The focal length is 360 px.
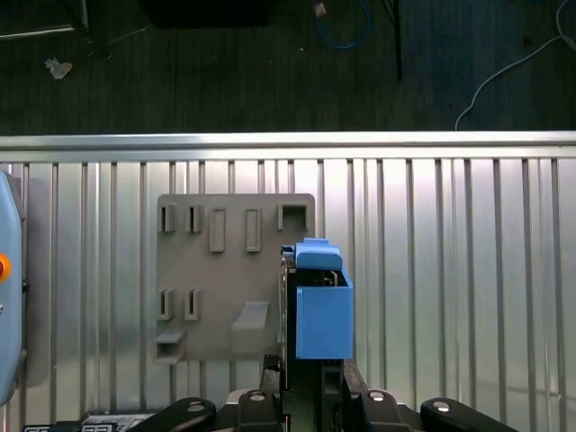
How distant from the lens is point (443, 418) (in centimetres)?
9.7

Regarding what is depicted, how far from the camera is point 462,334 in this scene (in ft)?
1.549

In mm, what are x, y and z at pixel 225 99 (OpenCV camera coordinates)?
(-229, -440, 1291)

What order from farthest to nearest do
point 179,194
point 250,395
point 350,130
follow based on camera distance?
1. point 350,130
2. point 179,194
3. point 250,395

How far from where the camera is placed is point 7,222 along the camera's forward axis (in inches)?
16.72

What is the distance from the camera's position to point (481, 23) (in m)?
1.337

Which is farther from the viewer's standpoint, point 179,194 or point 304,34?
point 304,34

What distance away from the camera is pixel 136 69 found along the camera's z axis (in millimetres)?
1291

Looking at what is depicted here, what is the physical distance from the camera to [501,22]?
1.341m

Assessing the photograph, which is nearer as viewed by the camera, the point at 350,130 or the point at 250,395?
the point at 250,395

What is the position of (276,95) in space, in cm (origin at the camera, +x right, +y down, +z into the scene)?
(-4.2, -45.4, 129.4)

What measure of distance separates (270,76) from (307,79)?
0.135 meters

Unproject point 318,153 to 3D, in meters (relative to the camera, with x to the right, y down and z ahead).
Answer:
(0.040, -0.089, 0.475)

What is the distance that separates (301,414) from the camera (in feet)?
0.417

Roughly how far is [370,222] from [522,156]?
0.740 feet

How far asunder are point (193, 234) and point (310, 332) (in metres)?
0.366

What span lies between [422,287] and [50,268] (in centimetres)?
49.6

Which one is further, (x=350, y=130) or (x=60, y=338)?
(x=350, y=130)

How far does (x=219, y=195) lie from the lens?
46.4cm

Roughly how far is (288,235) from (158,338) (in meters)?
0.202

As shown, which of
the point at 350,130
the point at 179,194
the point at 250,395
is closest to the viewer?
the point at 250,395

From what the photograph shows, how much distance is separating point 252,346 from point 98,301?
26.2 centimetres

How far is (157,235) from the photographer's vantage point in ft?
1.537
